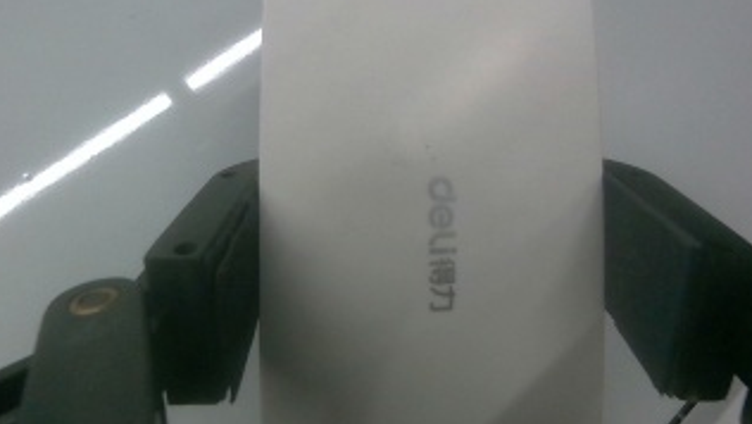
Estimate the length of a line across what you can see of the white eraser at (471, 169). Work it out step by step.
Physical size ~ 6.0 cm
Edge pixels: (260, 169), (600, 169)
Size in the image = 600 - 260 = 340 px
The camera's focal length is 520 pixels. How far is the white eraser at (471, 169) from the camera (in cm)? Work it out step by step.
Depth = focal length * physical size / size in the image = 520 * 6.0 / 340 = 9.2 cm
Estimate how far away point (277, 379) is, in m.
0.087
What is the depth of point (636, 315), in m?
0.081
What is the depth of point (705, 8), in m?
0.213
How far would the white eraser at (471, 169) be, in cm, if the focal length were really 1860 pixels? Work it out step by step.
Depth = focal length * physical size / size in the image = 1860 * 6.0 / 340 = 32.8 cm
